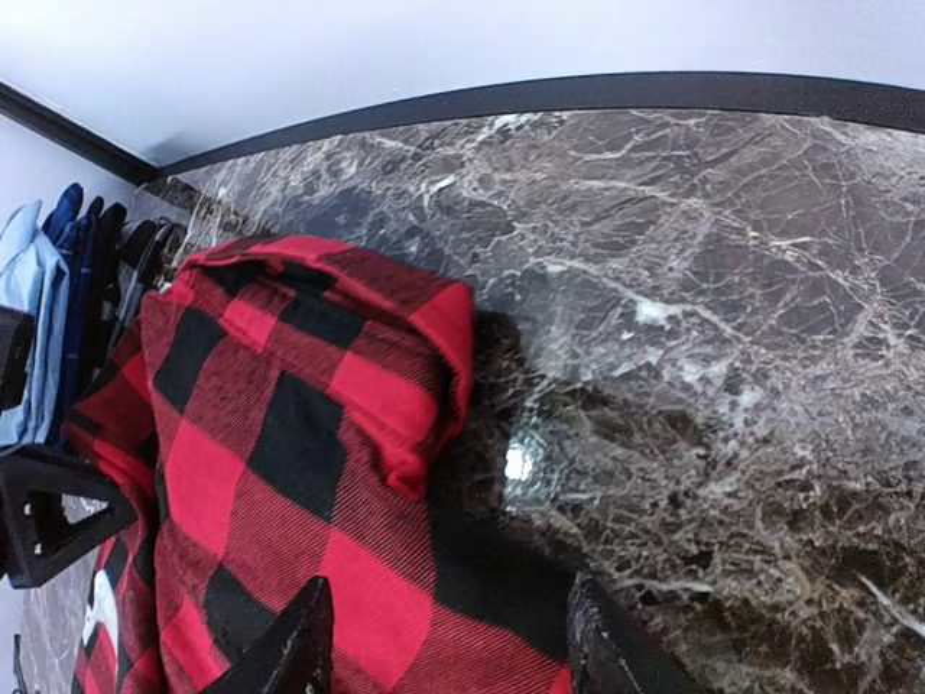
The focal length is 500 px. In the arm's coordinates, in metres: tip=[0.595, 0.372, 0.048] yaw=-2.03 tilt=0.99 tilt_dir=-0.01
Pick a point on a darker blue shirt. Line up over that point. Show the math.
Darker blue shirt: at (70, 233)
Going straight down, the gripper lands at: (489, 593)
Offset right in the picture ~ -0.305 m
Offset up in the picture ~ 0.203 m
Picture right, in the arm's axes = (cos(yaw), sin(yaw)) = (cos(-2.03), sin(-2.03)) = (-0.443, -0.896)
Picture up, in the arm's axes = (-sin(yaw), cos(yaw)) = (0.896, -0.443)
Move = offset right * picture right + offset up * picture up = -0.305 * (-0.443, -0.896) + 0.203 * (0.896, -0.443) = (0.317, 0.183) m
New position = tip + move = (0.595, 0.372) + (0.317, 0.183) = (0.912, 0.555) m
Distance to move = sqrt(0.317**2 + 0.183**2) = 0.366 m
Lined up before moving (within 0.02 m)? 0.366 >= 0.02, so no
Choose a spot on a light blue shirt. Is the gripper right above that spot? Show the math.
Light blue shirt: at (49, 304)
Going straight down, the gripper lands at: (489, 593)
Offset right in the picture ~ -0.301 m
Offset up in the picture ~ 0.144 m
Picture right, in the arm's axes = (cos(yaw), sin(yaw)) = (cos(-2.03), sin(-2.03)) = (-0.443, -0.896)
Picture up, in the arm's axes = (-sin(yaw), cos(yaw)) = (0.896, -0.443)
Move = offset right * picture right + offset up * picture up = -0.301 * (-0.443, -0.896) + 0.144 * (0.896, -0.443) = (0.262, 0.206) m
New position = tip + move = (0.595, 0.372) + (0.262, 0.206) = (0.857, 0.578) m
Distance to move = sqrt(0.262**2 + 0.206**2) = 0.333 m
Lined up (within 0.02 m)? 0.333 >= 0.02, so no
